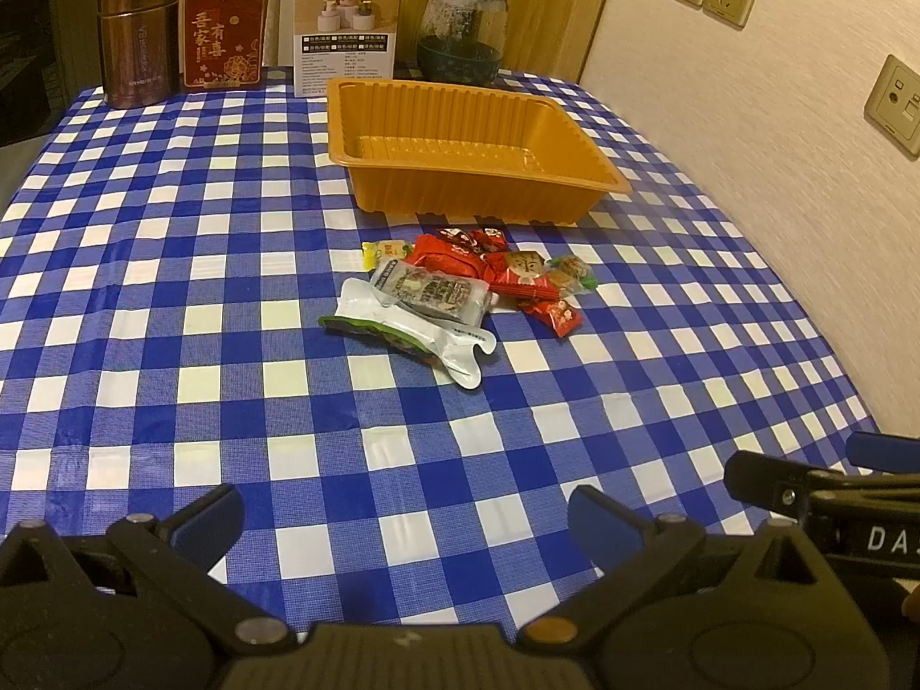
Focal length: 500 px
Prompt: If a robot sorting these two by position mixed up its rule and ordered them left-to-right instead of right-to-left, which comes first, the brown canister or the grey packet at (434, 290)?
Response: the brown canister

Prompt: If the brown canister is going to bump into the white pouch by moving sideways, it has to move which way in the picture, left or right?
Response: right

